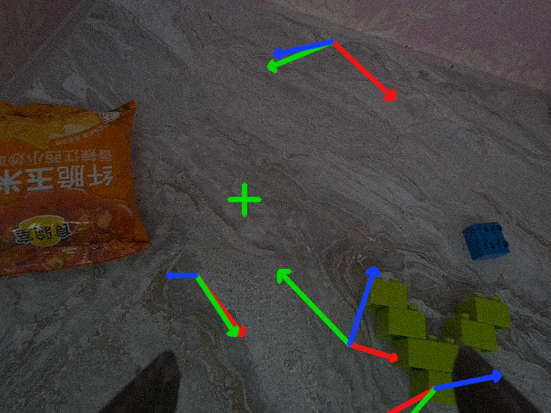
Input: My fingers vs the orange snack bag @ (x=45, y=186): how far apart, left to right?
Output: 8 inches left
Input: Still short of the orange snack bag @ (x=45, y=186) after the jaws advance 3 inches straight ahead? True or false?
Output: True
